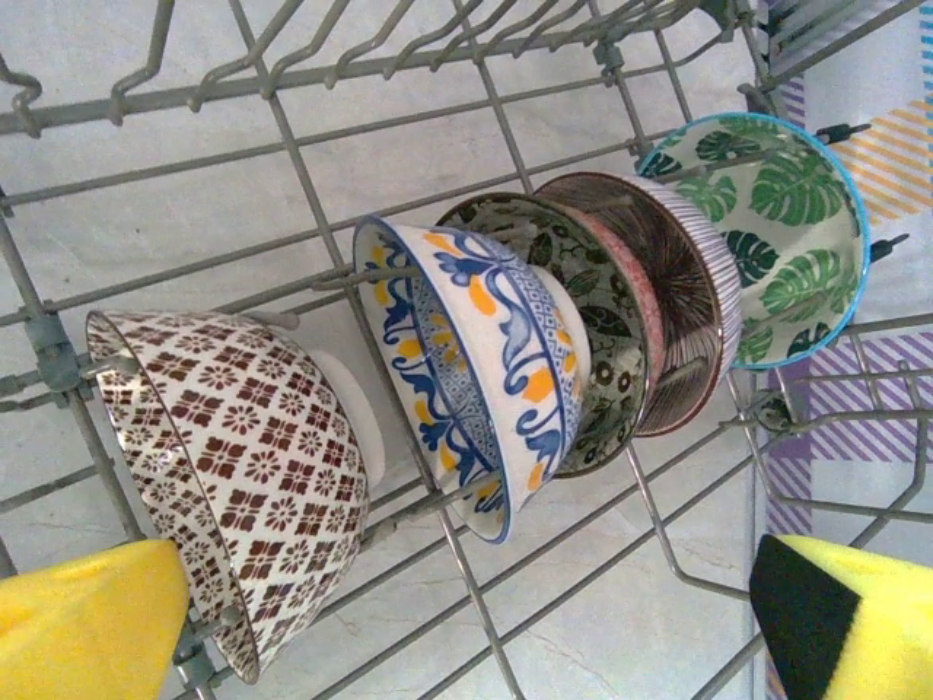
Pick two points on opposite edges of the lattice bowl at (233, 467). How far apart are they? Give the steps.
True span: about 9.0 cm
Edges: (181, 313), (314, 616)
Apparent span = sqrt((314 - 181)^2 + (616 - 313)^2) = 331 px
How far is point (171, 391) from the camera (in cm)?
12.9
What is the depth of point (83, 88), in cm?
24.2
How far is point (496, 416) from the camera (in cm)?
15.5
